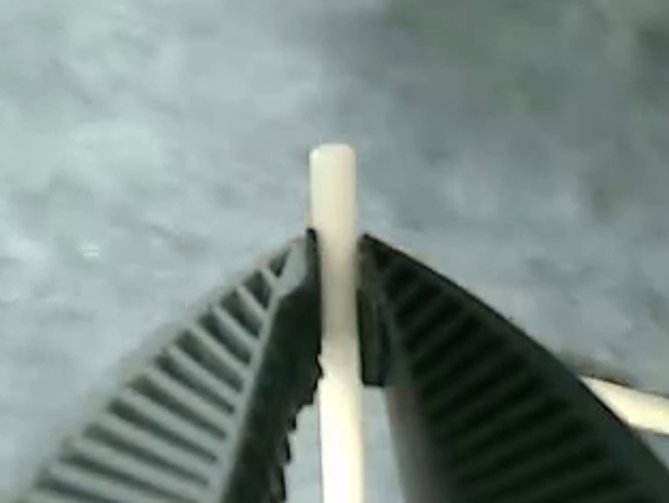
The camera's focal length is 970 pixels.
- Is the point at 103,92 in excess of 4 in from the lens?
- Yes.
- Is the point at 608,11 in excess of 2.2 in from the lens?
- Yes.
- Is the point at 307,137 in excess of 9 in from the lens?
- No.
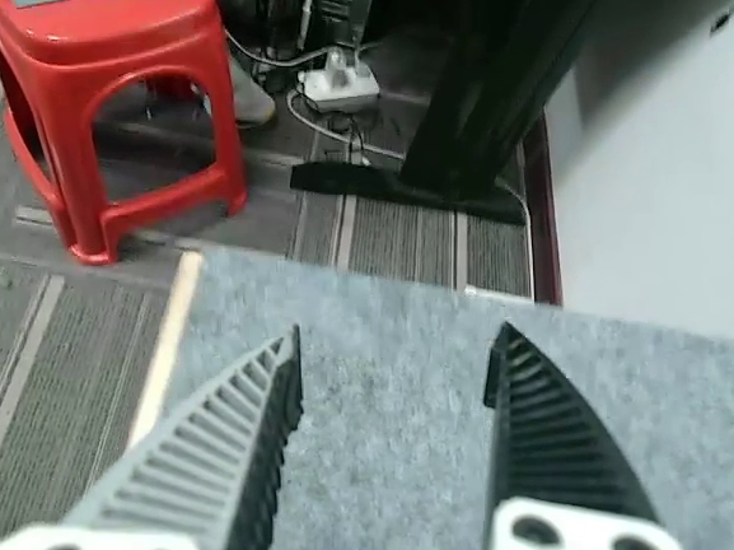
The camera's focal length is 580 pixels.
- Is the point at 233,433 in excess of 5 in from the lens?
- No.
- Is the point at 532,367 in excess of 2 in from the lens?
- Yes.
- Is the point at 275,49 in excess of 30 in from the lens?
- Yes.
